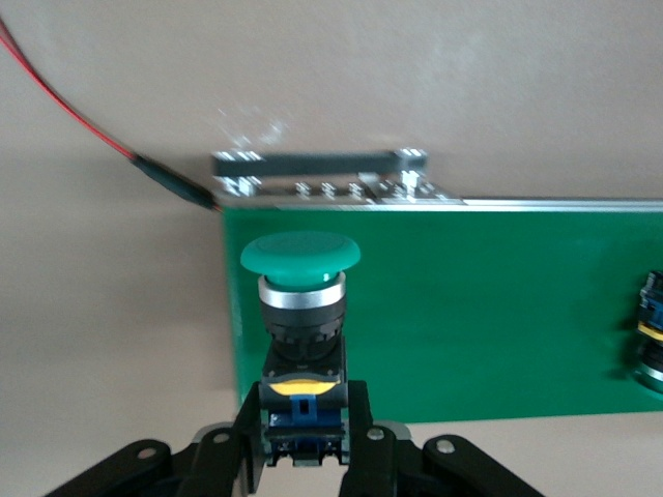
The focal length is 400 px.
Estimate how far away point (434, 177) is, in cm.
28.4
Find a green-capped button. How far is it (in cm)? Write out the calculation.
Location: (297, 261)
Edge pixels: (240, 260), (357, 260)
Size in pixels = 357 - 240 = 117 px
Real size ≈ 3.7 cm
Distance from the camera = focal length × real size / size in pixels = 400 × 3.7 / 117 = 12.6 cm
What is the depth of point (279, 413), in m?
0.131
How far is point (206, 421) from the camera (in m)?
0.341
